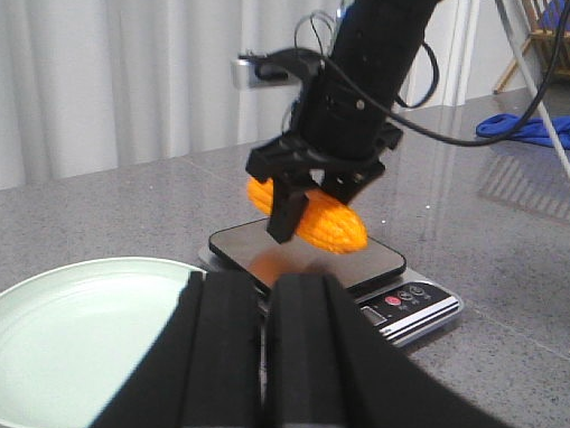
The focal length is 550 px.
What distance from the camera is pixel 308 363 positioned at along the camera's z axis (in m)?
0.089

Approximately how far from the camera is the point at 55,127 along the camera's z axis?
0.711m

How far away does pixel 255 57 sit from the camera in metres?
0.388

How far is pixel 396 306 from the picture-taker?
440 millimetres

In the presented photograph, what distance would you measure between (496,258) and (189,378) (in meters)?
0.542

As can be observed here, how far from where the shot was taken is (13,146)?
68.0 centimetres

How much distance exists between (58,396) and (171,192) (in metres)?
0.379

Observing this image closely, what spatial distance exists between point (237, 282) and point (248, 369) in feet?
0.084

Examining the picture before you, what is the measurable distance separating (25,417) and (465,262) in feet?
1.344

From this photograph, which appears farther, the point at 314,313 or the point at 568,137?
the point at 568,137

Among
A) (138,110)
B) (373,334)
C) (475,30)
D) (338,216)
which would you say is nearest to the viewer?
(373,334)

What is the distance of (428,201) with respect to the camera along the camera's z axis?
0.714 meters

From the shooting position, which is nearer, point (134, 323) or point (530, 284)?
point (134, 323)

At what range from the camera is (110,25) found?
704 mm

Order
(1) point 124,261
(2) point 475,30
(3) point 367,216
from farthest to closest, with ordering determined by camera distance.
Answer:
(2) point 475,30 > (3) point 367,216 > (1) point 124,261

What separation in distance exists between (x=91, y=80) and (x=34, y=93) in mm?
75

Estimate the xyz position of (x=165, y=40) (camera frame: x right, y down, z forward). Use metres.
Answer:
(-0.164, -0.237, 0.737)

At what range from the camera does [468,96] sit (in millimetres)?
1301

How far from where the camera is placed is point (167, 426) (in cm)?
6.9

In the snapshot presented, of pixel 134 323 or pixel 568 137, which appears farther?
pixel 568 137

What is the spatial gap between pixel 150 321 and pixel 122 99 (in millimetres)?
426

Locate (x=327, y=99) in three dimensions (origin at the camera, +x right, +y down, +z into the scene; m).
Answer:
(0.029, -0.077, 0.366)

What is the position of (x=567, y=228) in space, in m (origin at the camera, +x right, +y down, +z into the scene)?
(0.323, 0.015, 0.650)
